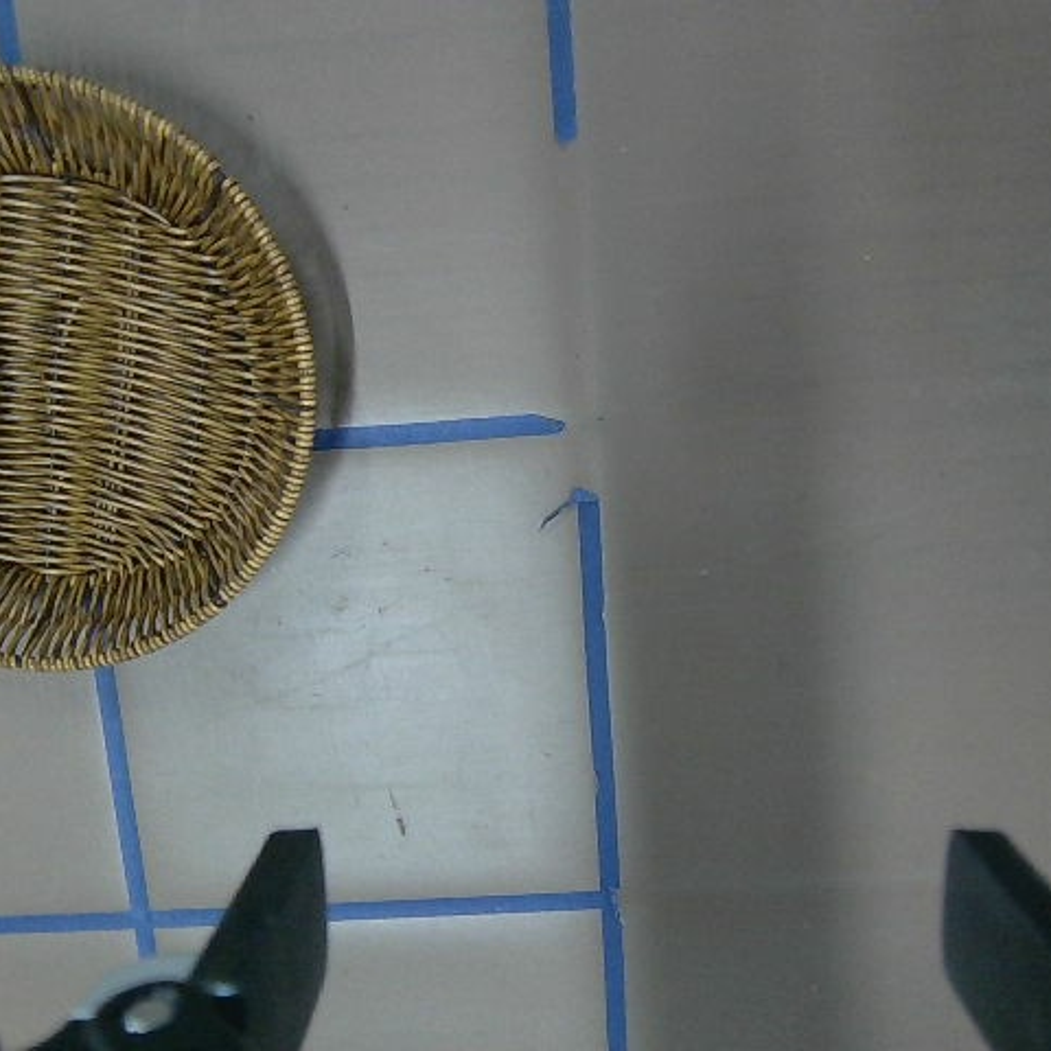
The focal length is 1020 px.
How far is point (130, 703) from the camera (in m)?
0.506
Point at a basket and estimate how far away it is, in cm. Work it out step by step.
Location: (117, 296)
Edges: (68, 77), (68, 668)
Apparent size = 668 - 77 = 591 px
True size ≈ 25.3 cm
Distance from the camera = focal length * true size / apparent size = 1020 * 25.3 / 591 = 43.7 cm
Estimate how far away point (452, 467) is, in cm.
47.4
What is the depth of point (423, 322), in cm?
46.0
